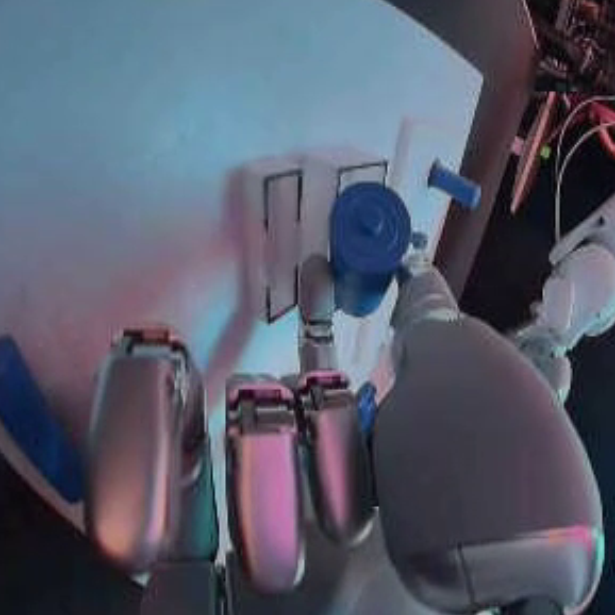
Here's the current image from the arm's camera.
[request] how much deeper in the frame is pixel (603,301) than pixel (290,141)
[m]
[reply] 0.09 metres
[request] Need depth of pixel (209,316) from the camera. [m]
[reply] 0.12 metres
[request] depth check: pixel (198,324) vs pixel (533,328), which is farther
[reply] pixel (533,328)
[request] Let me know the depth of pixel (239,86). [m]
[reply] 0.09 metres
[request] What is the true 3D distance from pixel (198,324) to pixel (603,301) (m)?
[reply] 0.39 metres
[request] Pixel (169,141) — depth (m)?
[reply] 0.08 metres
